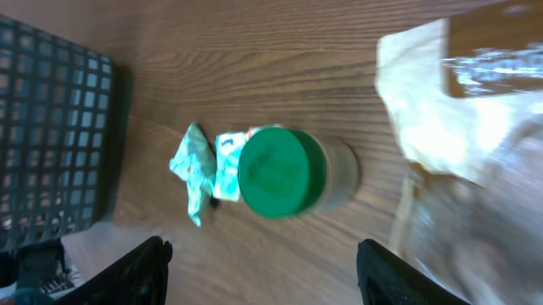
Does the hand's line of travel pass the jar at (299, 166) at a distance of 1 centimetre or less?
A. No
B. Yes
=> A
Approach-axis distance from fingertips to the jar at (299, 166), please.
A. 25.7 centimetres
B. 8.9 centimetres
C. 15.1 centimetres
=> B
